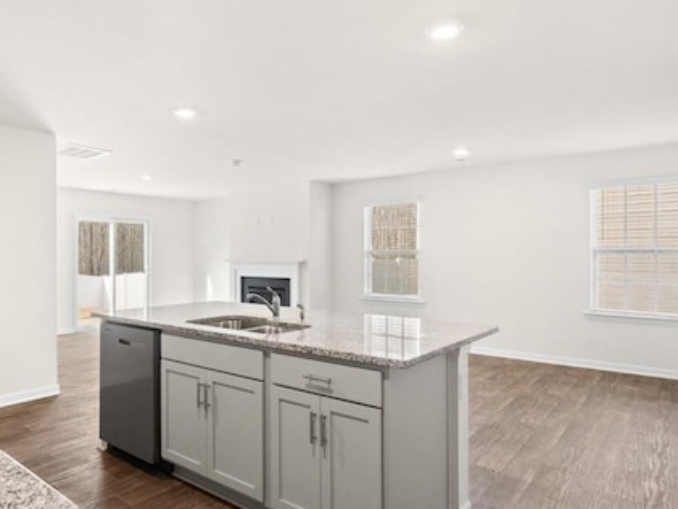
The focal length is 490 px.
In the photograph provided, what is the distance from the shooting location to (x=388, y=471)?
1.92 m

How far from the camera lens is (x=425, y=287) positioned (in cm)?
697

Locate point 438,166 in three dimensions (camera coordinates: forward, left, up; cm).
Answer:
(647, -123, 111)

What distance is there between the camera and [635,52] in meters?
2.99

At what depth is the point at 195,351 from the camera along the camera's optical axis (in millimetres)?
2544

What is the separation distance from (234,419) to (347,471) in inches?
26.4

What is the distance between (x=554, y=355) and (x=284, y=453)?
4.76 meters

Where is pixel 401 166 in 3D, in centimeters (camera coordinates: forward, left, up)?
(641, -76, 111)

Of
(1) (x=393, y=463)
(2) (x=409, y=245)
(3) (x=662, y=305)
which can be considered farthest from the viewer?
(2) (x=409, y=245)

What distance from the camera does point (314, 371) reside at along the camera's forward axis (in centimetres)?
211

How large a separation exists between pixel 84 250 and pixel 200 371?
628cm

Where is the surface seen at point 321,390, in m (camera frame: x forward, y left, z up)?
(2.09, 0.08, -0.58)

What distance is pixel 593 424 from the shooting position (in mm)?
4039

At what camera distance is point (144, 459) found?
9.11 ft

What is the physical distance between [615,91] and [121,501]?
406cm

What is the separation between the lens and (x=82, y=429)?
3.39m

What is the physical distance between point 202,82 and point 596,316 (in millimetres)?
4944

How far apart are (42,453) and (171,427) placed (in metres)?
1.05

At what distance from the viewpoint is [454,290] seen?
6755 millimetres

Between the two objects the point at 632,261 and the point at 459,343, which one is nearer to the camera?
the point at 459,343

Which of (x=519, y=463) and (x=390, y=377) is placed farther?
(x=519, y=463)

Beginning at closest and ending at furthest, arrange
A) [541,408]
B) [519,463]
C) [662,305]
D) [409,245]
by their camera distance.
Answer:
1. [519,463]
2. [541,408]
3. [662,305]
4. [409,245]
